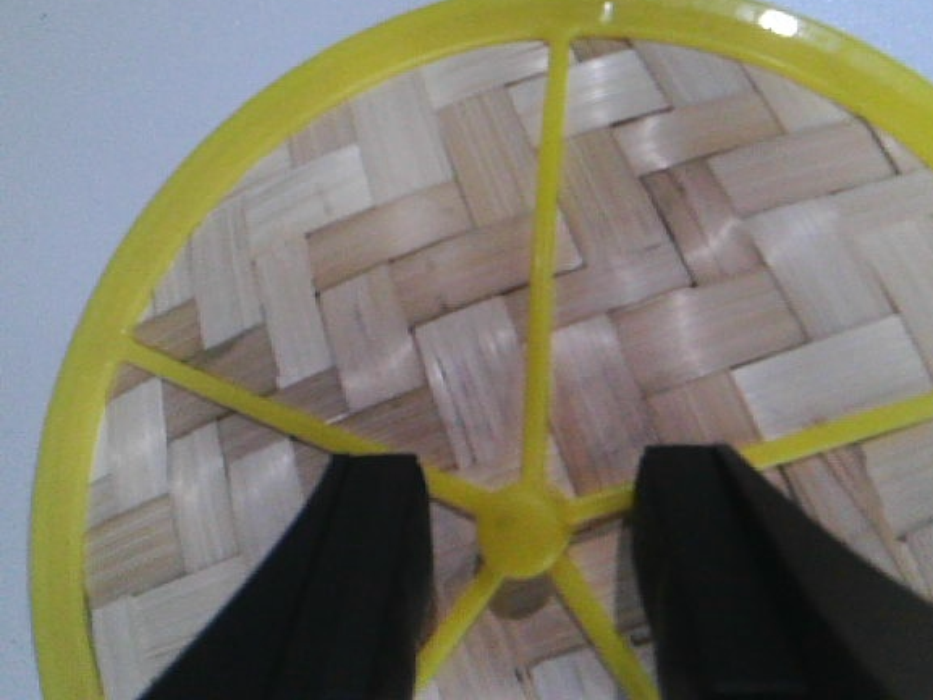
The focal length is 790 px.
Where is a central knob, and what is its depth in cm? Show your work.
Position in the image: (523, 531)
Edge pixels: (511, 485), (534, 576)
Size in pixels = √((534 − 511)² + (576 − 485)²) = 94 px
Physical size ≈ 1.6 cm
Depth = focal length × physical size / size in pixels = 790 × 1.6 / 94 = 13.4 cm
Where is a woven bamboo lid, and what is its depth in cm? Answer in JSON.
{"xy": [770, 275], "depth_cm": 14.8}
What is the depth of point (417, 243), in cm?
15.8
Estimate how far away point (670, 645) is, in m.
0.092
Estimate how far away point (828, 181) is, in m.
0.155
